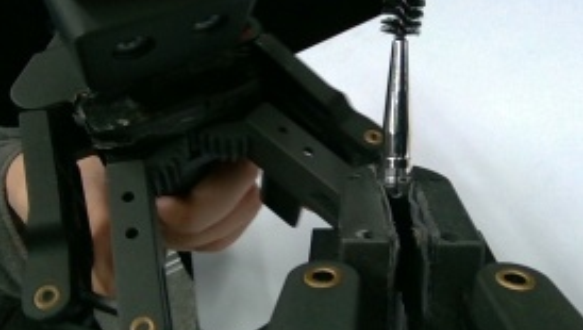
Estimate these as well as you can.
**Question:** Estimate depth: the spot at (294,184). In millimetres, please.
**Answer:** 139 millimetres

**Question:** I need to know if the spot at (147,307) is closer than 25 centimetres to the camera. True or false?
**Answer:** true

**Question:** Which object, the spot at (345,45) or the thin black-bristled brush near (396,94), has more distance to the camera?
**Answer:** the spot at (345,45)

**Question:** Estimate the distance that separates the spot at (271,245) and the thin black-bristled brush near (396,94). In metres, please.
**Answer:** 0.219 metres

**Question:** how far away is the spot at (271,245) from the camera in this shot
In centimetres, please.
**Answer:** 30.8 centimetres

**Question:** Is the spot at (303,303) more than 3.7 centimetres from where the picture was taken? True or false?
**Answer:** true

